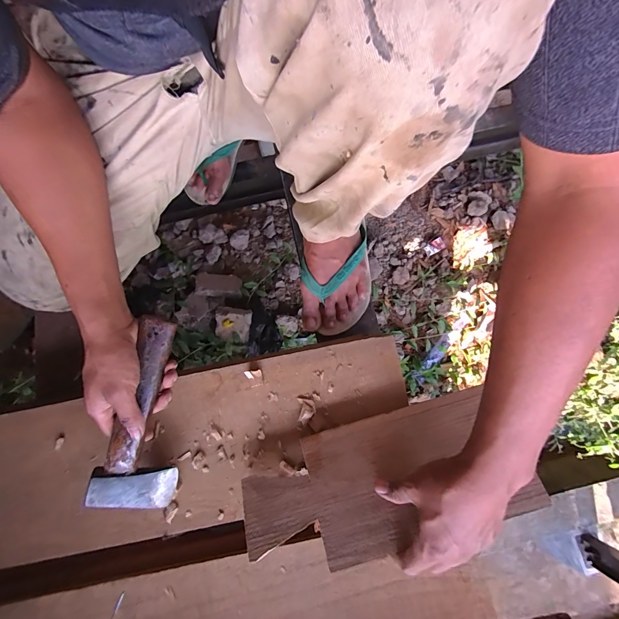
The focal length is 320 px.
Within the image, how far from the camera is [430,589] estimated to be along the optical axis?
375 mm

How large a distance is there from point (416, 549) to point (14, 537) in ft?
1.625

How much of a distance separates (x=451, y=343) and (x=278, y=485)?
1.326 metres

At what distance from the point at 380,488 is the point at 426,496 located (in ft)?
0.242

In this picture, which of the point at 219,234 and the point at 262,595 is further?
the point at 219,234

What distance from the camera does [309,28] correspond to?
0.127 metres

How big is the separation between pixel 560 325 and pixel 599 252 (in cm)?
5.4

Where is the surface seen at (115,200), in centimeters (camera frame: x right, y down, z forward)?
(-23.6, -13.2, 39.5)

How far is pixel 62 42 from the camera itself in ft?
1.202

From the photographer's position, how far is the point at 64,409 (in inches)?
17.79

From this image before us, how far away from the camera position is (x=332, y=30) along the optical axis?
0.124 meters

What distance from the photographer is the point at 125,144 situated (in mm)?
364

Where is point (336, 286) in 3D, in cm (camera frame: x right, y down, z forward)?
(4.1, -3.5, 49.7)

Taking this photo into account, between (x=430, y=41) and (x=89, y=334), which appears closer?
(x=430, y=41)

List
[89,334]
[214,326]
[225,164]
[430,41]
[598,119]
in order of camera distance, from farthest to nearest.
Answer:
[214,326]
[225,164]
[89,334]
[598,119]
[430,41]

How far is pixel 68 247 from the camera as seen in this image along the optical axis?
33.4cm

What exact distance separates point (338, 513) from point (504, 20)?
0.418 m

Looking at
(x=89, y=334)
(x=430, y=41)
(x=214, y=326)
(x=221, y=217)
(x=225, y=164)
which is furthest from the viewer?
(x=221, y=217)

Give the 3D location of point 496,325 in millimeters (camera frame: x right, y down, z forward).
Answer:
(159, 14, 276)

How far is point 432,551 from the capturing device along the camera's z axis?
0.981 ft

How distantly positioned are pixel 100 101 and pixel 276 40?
1.048 ft

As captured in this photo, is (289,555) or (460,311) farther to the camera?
(460,311)

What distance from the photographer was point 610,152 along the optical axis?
18.0 cm
